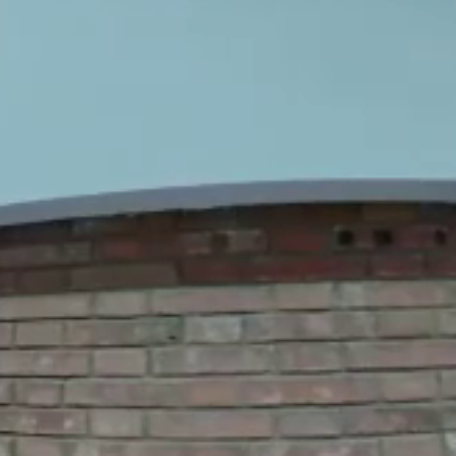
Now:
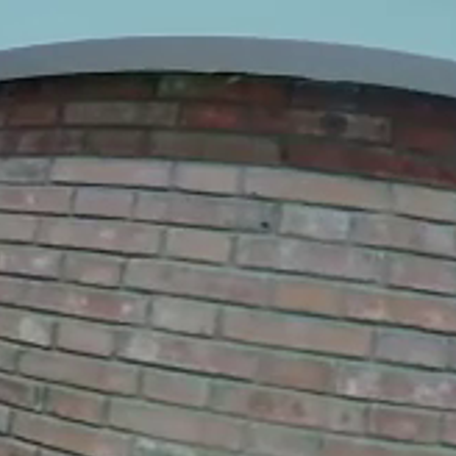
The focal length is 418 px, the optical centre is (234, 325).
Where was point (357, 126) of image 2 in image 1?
[238, 240]
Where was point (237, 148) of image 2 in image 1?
[141, 275]
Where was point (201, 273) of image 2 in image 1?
[126, 386]
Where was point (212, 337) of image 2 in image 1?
[141, 438]
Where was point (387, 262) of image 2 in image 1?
[278, 353]
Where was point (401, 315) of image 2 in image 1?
[296, 396]
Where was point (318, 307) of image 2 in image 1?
[224, 400]
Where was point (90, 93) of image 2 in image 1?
[16, 238]
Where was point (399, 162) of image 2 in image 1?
[276, 265]
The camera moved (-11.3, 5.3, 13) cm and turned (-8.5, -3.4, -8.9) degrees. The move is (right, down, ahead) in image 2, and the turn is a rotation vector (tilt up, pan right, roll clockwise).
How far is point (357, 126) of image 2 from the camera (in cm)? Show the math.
Same point in image 1: (238, 240)
Lens distortion: too large to triangulate
Depth ≈ 63.4 cm
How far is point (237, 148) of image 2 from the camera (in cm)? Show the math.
Same point in image 1: (141, 275)
Lens distortion: too large to triangulate
Depth ≈ 66.0 cm
